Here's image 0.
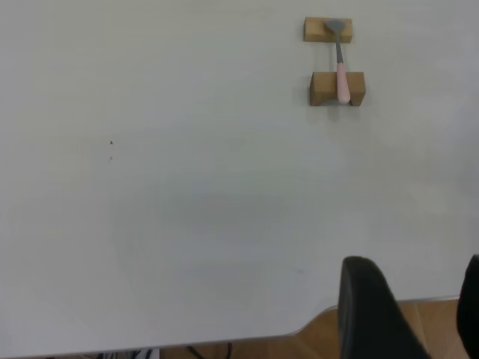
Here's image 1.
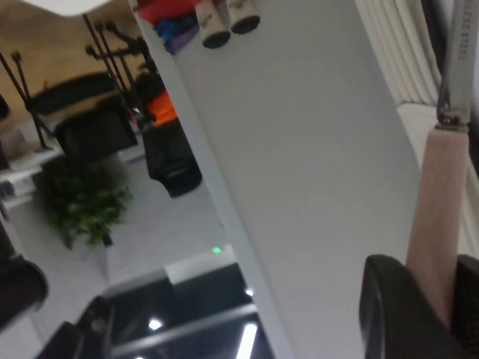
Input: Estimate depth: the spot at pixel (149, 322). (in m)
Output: 4.988 m
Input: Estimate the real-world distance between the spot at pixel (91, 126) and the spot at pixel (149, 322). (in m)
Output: 2.883 m
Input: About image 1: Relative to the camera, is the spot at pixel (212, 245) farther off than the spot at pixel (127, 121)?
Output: Yes
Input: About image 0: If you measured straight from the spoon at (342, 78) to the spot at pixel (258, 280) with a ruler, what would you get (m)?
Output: 0.251 m
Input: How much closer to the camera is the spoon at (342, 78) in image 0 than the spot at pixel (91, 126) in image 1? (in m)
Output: 2.233 m
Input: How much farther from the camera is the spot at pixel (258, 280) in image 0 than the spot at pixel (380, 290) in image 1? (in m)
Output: 0.361 m
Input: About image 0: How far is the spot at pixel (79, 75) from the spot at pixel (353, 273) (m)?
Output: 0.550 m
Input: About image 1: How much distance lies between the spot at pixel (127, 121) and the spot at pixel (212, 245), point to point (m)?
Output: 1.974 m
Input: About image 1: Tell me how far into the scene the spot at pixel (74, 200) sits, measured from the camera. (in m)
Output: 4.438 m
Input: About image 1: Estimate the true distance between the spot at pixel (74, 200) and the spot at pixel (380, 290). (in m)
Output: 4.641 m
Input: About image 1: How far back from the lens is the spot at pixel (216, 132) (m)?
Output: 1.441 m
